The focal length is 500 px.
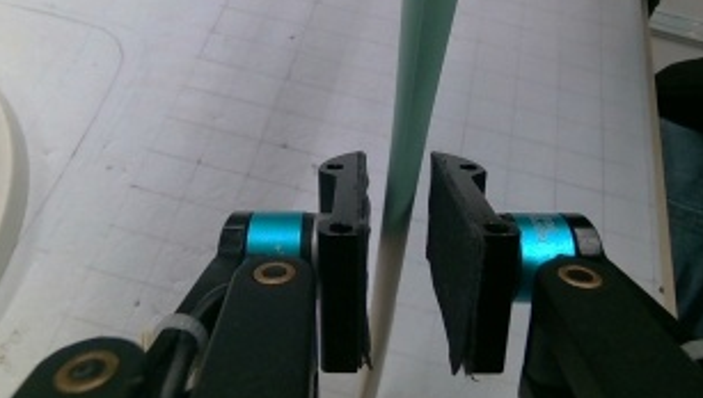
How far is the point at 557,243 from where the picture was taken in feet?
0.264

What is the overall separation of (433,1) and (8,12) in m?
0.279

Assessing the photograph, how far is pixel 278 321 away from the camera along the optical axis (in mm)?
62

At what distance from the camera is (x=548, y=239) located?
0.081 meters

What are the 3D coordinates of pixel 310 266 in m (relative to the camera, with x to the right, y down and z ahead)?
(-0.006, 0.010, 0.073)

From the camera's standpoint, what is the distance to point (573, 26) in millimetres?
290

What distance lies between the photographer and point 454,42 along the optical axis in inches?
10.82

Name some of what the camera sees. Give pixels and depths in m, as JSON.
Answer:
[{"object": "green strip", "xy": [433, 10], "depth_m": 0.071}]

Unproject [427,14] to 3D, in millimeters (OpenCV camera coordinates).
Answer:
(11, -27, 72)

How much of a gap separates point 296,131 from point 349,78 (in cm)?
4.3

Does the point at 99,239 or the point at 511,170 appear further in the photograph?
the point at 511,170

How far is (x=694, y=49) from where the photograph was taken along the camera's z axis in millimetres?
1243

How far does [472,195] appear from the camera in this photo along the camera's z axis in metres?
0.090

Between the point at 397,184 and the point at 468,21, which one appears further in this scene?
the point at 468,21

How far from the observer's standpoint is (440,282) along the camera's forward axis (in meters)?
0.100

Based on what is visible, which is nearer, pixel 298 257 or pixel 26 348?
pixel 298 257

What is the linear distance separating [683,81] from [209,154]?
351 mm

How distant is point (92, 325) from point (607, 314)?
0.623 feet
